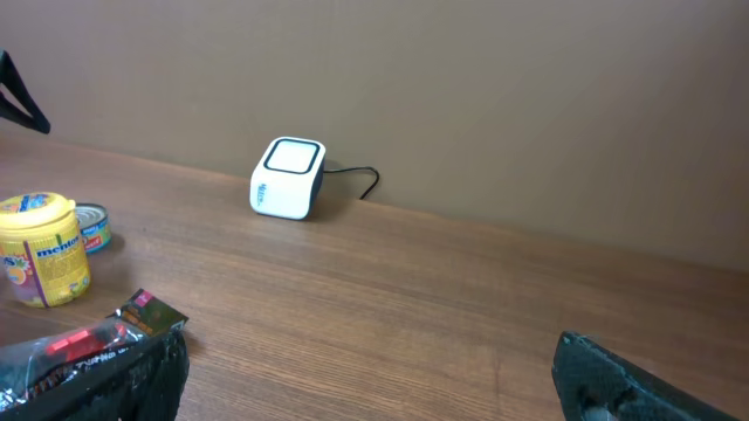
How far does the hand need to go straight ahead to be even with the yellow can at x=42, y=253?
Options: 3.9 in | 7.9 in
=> 7.9 in
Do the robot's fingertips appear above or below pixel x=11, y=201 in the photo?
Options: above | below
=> below
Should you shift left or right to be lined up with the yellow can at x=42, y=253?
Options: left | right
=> left
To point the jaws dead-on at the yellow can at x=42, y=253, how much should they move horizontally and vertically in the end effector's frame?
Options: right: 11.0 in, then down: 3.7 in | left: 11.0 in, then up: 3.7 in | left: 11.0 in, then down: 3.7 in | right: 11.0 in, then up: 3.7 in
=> left: 11.0 in, then down: 3.7 in
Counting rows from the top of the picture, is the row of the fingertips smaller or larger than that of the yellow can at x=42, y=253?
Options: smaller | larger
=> larger
